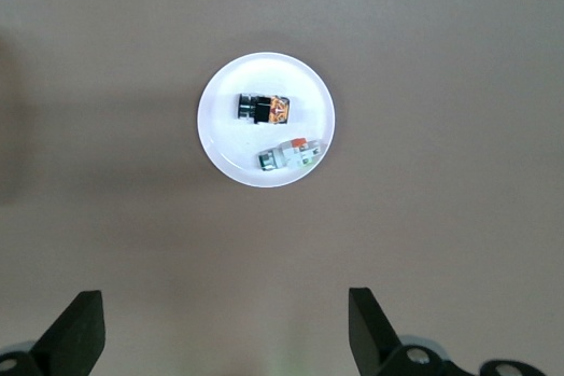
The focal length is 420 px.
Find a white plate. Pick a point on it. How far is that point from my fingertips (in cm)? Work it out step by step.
Where the fingertips would meet: pixel (225, 296), depth ≈ 16.4 cm
White plate: pixel (233, 142), depth ≈ 58.2 cm
Forward = object depth - fingertip depth = 58.2 - 16.4 = 41.8 cm
Right of the fingertips ≈ -1.8 cm
Down from the fingertips ≈ -6.3 cm
Straight-line distance = √(forward² + right² + down²) = √(41.8² + (-1.8)² + (-6.3)²) = 42.3 cm
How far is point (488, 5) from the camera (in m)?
0.54
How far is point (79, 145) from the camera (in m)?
0.59
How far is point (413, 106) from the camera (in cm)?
56.9
